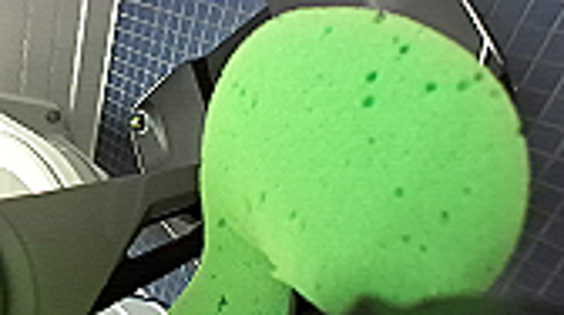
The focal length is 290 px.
If you measured from the camera, would the spot at pixel [115, 55] or the spot at pixel [25, 85] be closer?
the spot at pixel [25, 85]
How do the spot at pixel [85, 135] and the spot at pixel [555, 165] compare, which is closer to the camera?
the spot at pixel [555, 165]
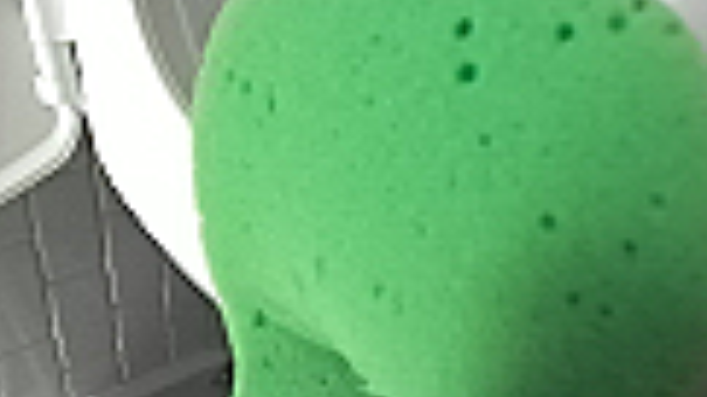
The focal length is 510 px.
How do the spot at pixel [166, 324] and the spot at pixel [43, 382] compare, which is closer to the camera?
the spot at pixel [43, 382]
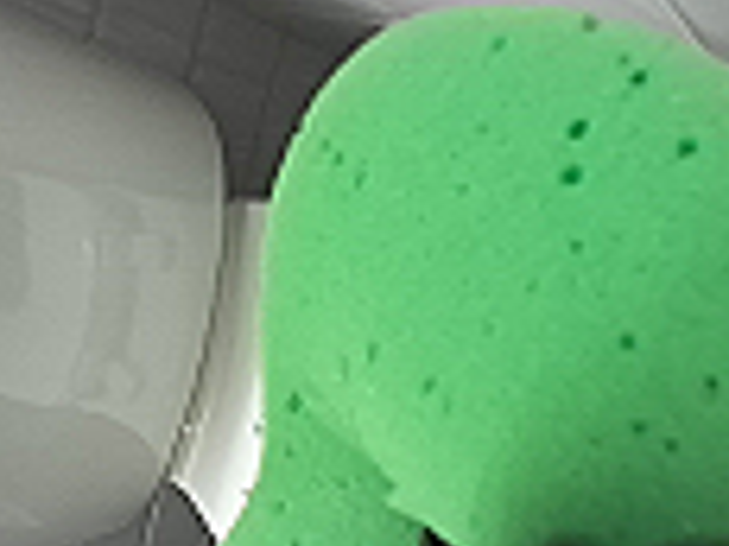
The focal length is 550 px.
How do the spot at pixel [34, 155] and the spot at pixel [199, 282] compare, which is closer to the camera?
the spot at pixel [34, 155]
